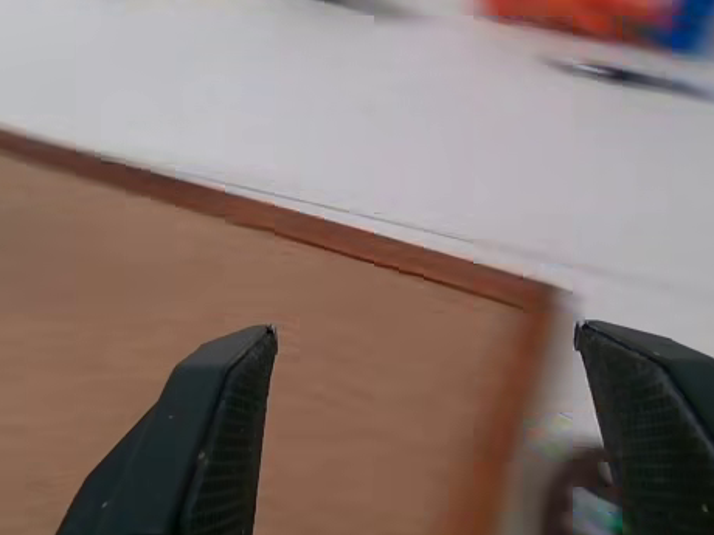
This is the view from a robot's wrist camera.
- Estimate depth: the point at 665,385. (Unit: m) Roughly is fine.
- ~0.07 m
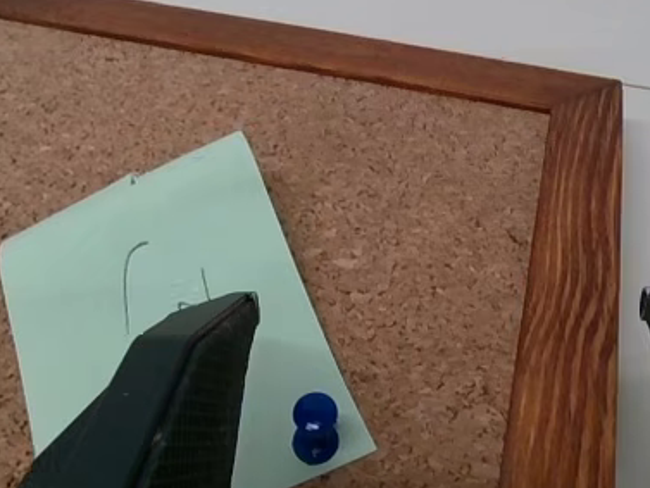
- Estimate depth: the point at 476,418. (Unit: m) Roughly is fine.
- ~0.11 m
